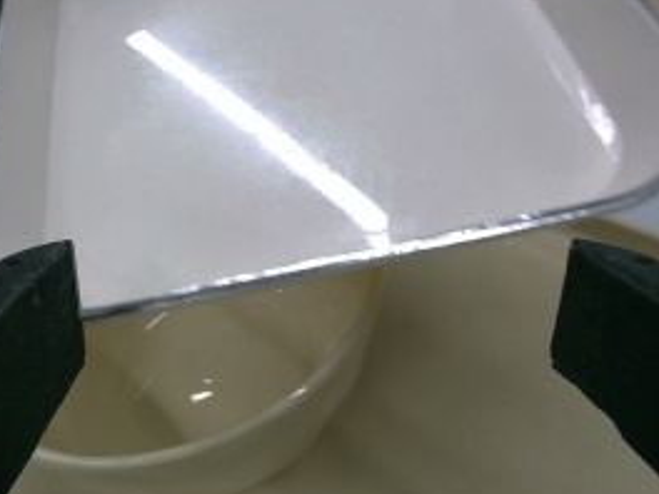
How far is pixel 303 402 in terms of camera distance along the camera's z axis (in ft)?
0.42

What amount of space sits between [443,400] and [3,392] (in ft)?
0.48

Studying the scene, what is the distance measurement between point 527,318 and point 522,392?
0.102ft

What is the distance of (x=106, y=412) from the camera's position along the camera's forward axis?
19.0cm

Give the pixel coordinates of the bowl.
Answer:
(243, 410)

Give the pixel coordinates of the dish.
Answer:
(305, 91)

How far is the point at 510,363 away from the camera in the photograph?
0.19 meters

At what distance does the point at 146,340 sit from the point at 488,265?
13.9 centimetres

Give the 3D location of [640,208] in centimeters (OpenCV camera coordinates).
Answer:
(12.9, -1.6, 24.1)

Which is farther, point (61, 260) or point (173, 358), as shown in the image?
point (173, 358)

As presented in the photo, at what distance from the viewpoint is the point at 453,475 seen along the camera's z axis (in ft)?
0.55

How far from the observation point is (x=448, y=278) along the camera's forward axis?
22.1 centimetres

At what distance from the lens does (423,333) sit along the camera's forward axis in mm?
204

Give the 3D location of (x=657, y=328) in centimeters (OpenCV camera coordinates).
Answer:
(4.5, 1.1, 8.1)

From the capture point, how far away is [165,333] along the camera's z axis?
0.21 meters

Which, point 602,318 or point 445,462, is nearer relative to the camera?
point 602,318

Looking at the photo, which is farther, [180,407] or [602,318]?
[180,407]

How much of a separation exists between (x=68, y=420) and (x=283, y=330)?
0.278 feet

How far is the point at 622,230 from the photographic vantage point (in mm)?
219
